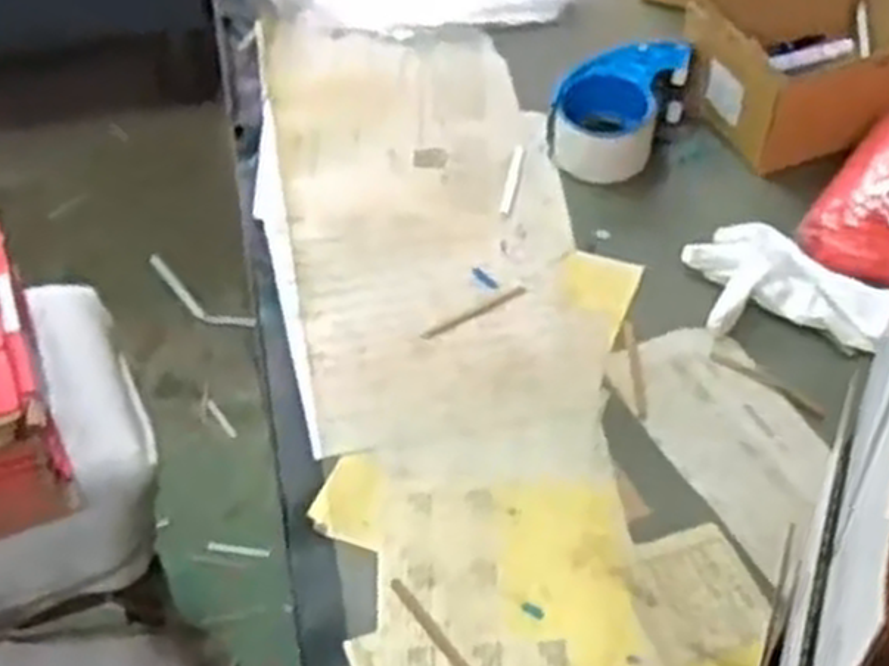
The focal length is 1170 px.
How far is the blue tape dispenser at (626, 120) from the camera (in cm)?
101.2
